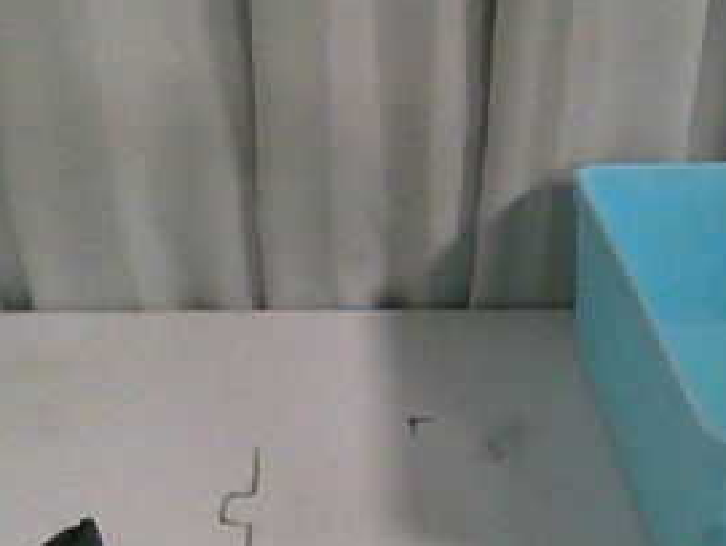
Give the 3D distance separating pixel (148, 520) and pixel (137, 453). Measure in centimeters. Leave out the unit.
4.7
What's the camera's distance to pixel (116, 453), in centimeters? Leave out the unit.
52.4
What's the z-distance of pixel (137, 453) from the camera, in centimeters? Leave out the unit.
52.4
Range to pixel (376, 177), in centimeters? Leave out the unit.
58.2
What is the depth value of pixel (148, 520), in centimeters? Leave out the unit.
48.5
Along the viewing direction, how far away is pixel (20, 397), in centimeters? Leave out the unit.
56.5
